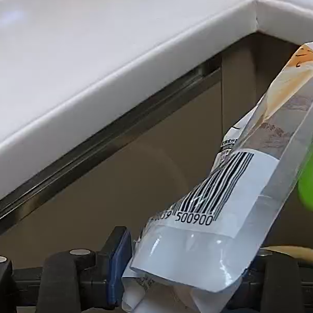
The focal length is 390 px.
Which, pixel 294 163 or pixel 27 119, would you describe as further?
pixel 27 119

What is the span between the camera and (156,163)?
38.6cm

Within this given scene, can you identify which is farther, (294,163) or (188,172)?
(188,172)

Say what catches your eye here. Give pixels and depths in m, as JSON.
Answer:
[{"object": "white pouch", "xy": [264, 149], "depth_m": 0.124}, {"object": "white L-shaped counter", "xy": [88, 29], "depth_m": 0.355}]

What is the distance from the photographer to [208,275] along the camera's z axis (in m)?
0.096

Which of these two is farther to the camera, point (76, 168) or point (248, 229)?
point (76, 168)

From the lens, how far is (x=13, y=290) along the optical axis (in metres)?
0.096

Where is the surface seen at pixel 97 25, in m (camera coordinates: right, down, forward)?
(-0.059, -0.128, 0.361)

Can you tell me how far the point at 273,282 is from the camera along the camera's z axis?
87 mm

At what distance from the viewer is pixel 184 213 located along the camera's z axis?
11.4 centimetres

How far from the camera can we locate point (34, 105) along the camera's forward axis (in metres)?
0.271

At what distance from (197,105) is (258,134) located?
0.260 m

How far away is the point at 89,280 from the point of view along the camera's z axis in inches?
3.96

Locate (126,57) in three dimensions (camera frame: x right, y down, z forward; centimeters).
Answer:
(-2.5, -7.9, 30.3)

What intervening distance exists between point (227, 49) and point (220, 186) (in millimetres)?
292

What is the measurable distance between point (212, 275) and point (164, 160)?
298 millimetres

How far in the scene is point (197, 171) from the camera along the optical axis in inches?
17.41

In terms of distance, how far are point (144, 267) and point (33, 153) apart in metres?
0.186
